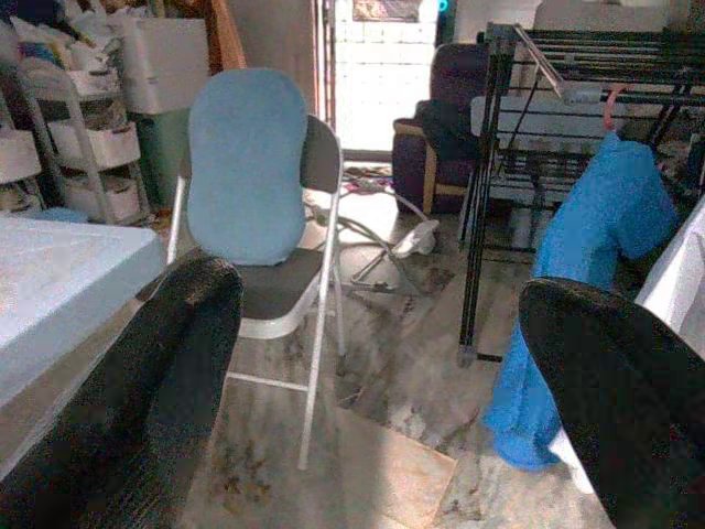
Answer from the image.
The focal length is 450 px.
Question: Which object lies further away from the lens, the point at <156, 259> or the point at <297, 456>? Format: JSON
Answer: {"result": "point at <297, 456>"}

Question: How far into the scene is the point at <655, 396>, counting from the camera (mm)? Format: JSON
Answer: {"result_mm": 63}

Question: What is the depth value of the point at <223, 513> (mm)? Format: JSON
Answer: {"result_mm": 921}

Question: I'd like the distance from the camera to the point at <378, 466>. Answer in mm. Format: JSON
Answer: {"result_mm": 1018}

